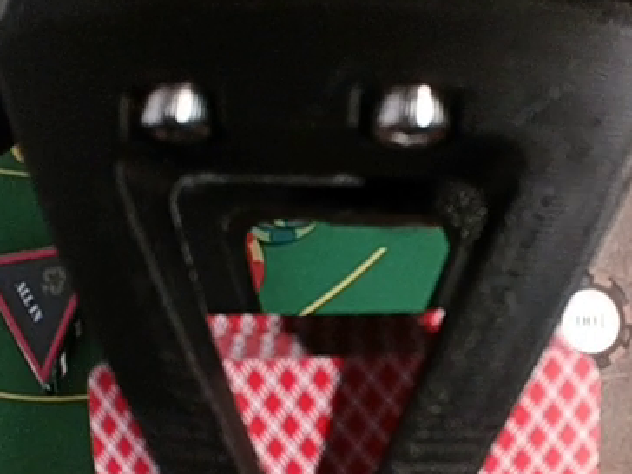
**I'm trying to tell which is farther from the camera, the spot at x=377, y=353 or the black-red triangle marker near x=32, y=297.
A. the black-red triangle marker near x=32, y=297 B. the spot at x=377, y=353**
A

**ok so the spot at x=65, y=313 and the spot at x=540, y=464, which one is further away from the camera in this shot
A. the spot at x=65, y=313 B. the spot at x=540, y=464**
A

**Need the closer of the spot at x=11, y=268 and the spot at x=431, y=21 to the camera.
A. the spot at x=11, y=268 B. the spot at x=431, y=21**
B

**Tell me if the spot at x=247, y=457 is beyond 9.8 centimeters from the camera.
A. Yes B. No**
B

**distance from camera to the spot at x=292, y=386?
A. 6.5 centimeters B. 3.1 centimeters C. 13.3 centimeters D. 1.5 centimeters**
A

